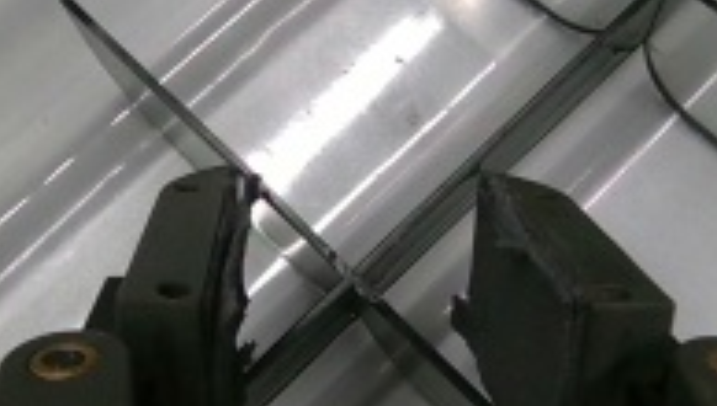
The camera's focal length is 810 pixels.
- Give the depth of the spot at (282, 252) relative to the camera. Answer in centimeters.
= 12.5
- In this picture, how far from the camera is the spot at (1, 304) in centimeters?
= 12.4
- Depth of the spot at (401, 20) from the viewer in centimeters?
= 13.8
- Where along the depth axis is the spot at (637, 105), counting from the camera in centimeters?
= 13.0
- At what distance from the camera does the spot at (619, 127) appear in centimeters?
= 12.9
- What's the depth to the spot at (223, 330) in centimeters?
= 7.1
